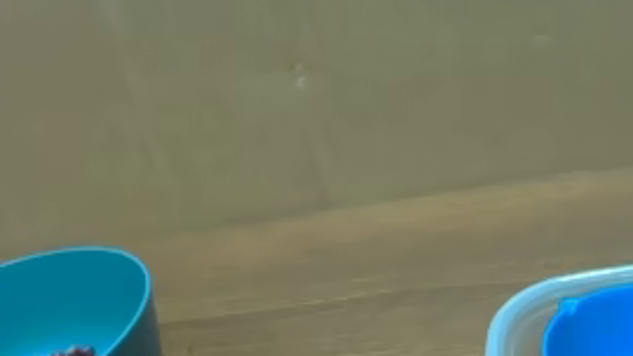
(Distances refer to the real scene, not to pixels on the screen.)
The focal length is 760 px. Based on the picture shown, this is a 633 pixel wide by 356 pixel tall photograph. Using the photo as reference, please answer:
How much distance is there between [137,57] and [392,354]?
1.135 feet

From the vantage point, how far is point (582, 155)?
0.58 meters

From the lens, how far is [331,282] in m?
0.53

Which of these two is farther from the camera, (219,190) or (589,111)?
(219,190)

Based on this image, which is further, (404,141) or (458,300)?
(404,141)

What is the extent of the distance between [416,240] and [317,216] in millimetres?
116

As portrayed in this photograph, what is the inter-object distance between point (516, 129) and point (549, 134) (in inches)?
1.01

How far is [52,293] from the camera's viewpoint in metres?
0.42

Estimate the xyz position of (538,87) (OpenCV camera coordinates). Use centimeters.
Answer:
(17.0, -6.9, 57.4)

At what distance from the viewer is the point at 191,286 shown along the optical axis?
1.912ft

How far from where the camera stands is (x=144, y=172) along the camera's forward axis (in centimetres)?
68.1

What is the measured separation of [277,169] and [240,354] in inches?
8.33

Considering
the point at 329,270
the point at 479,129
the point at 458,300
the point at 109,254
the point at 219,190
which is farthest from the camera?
the point at 219,190

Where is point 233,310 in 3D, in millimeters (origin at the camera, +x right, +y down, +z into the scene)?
(-57, 92, 530)

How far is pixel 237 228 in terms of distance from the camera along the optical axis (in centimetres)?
67.1

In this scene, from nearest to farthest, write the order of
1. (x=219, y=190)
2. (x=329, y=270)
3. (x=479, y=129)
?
(x=329, y=270)
(x=479, y=129)
(x=219, y=190)

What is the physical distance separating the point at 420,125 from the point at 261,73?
0.13 m

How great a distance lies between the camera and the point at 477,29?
569 millimetres

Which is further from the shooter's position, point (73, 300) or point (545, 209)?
point (545, 209)

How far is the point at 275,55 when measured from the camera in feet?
2.02

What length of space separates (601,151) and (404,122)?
0.16 metres

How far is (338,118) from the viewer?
0.62 m

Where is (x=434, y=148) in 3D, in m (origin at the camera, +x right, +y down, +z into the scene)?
(0.096, -0.023, 0.611)
